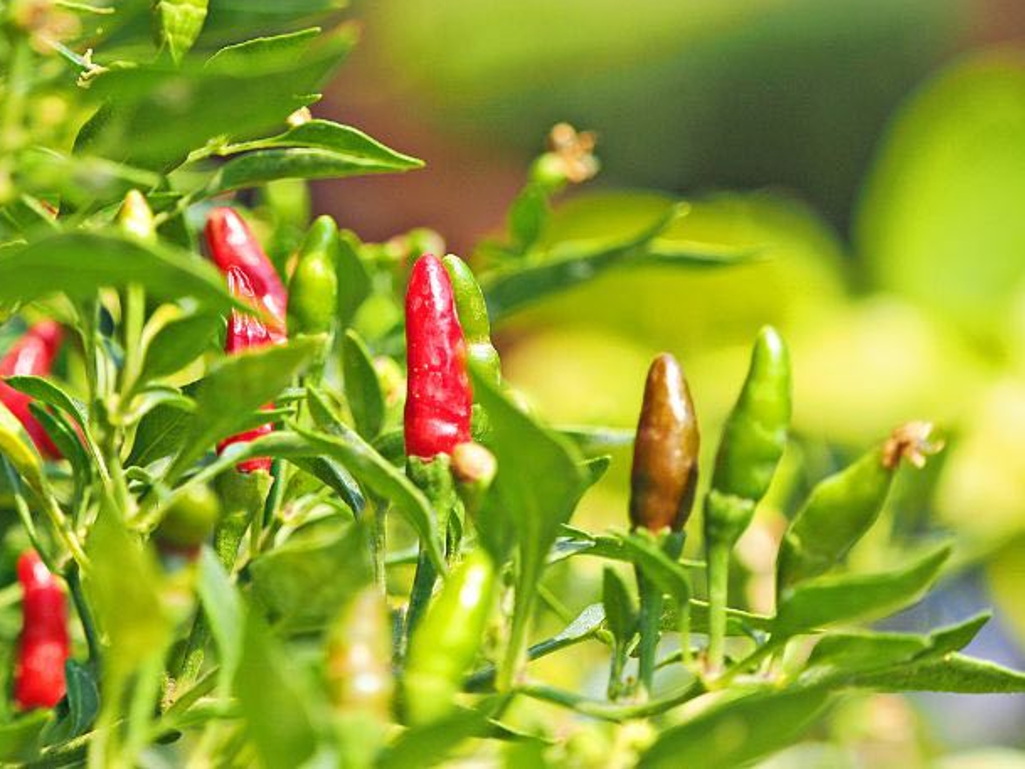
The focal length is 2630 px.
**Question:** Distance, the surface at (446, 295) to the green leaf at (524, 493)?
**Answer:** 5.0 centimetres

**Question:** Distance, the chili pepper stem at (717, 601) to the green chili pepper at (743, 472)?
**Answer:** 2.2 centimetres

**Question:** Distance, the red chili pepper at (435, 364) to the surface at (148, 138)?
**Answer:** 6.3 centimetres

**Question:** Distance, the surface at (300, 606) to the surface at (315, 613)?
**Answer:** 0.2 centimetres

